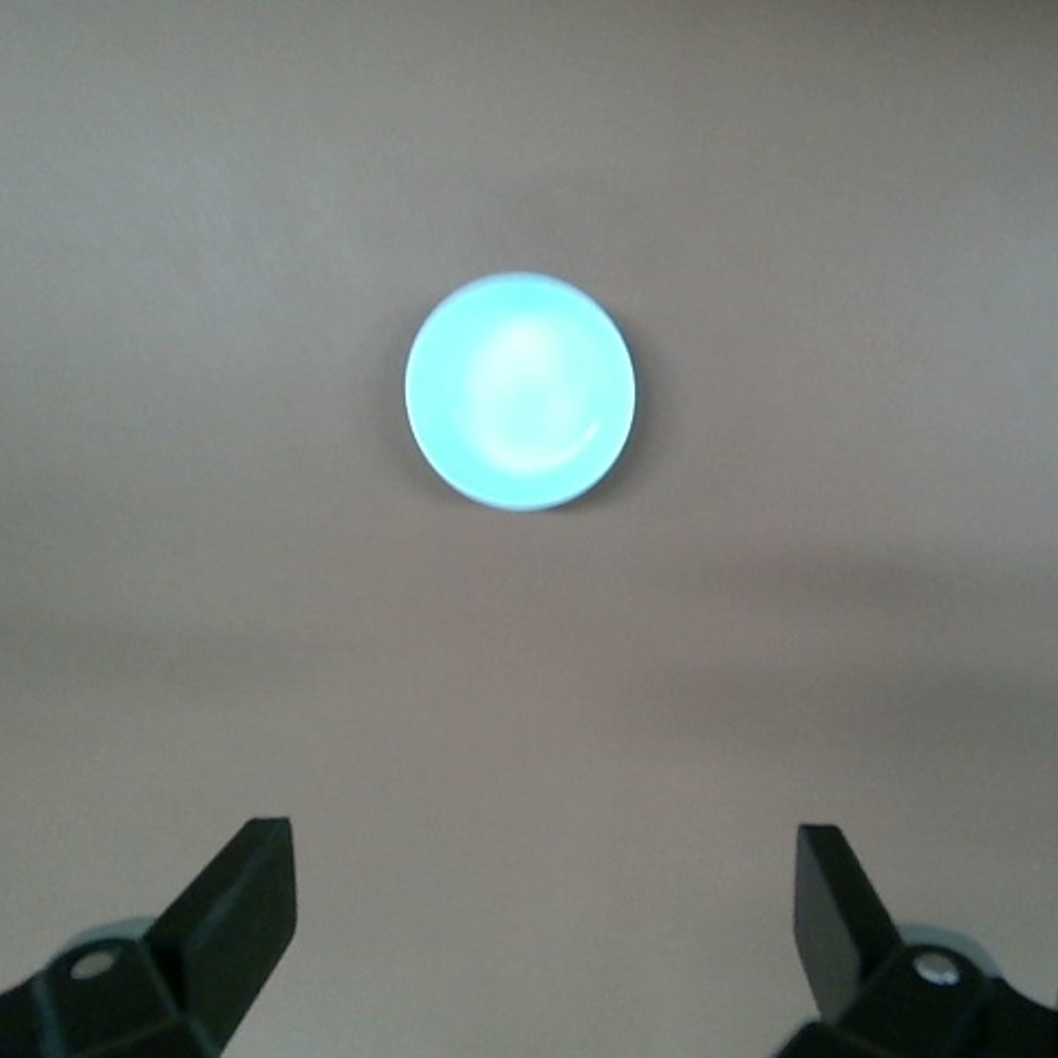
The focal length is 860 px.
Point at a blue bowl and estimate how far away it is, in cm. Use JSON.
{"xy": [521, 391], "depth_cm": 47.7}
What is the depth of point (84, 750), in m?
0.525
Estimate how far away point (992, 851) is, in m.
0.533
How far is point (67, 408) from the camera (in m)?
0.490
